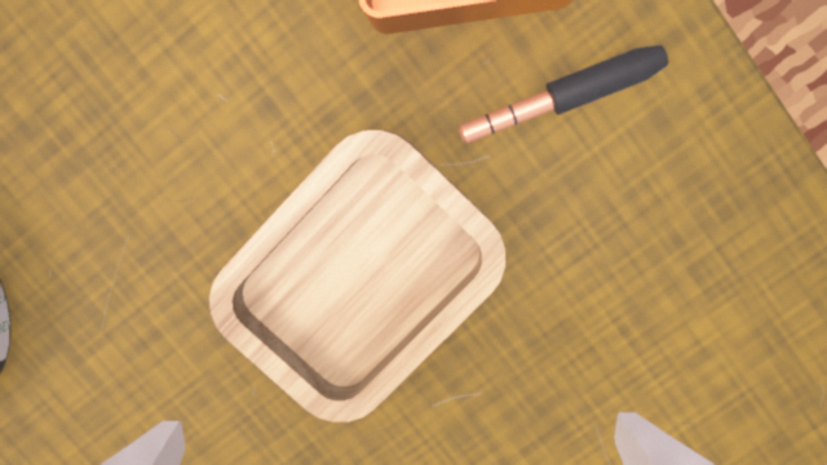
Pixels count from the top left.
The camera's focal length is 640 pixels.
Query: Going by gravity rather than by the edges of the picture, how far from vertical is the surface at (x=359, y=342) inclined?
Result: 90 degrees.
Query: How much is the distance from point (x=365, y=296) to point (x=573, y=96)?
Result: 89 millimetres.
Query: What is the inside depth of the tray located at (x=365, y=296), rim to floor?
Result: 12 millimetres.
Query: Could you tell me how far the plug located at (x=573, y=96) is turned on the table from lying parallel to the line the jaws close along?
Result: 21 degrees.
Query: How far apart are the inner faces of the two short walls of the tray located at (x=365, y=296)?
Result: 68 millimetres.
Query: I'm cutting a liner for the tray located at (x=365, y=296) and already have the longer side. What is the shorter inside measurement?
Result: 50 millimetres.
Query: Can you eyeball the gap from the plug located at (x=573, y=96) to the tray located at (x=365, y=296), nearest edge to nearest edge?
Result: 11 millimetres.
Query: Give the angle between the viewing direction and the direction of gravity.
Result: 9 degrees.
